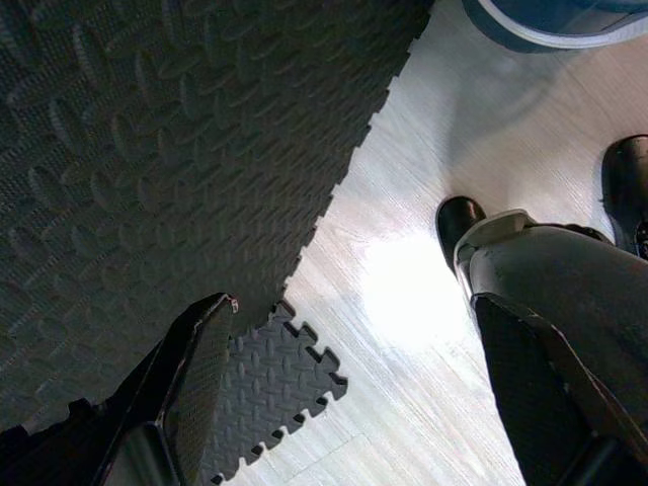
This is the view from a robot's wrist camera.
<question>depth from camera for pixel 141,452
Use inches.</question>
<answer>Somewhere near 2.6 inches.</answer>
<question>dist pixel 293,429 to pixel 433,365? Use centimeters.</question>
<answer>Around 27.7 centimeters, point to point.</answer>
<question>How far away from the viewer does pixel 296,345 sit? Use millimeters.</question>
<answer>The depth is 685 millimeters.</answer>
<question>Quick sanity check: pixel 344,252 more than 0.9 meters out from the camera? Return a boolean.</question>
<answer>false</answer>
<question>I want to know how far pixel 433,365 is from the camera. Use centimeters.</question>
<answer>That's 65.3 centimeters.</answer>
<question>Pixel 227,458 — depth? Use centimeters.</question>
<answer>The depth is 76.2 centimeters.</answer>
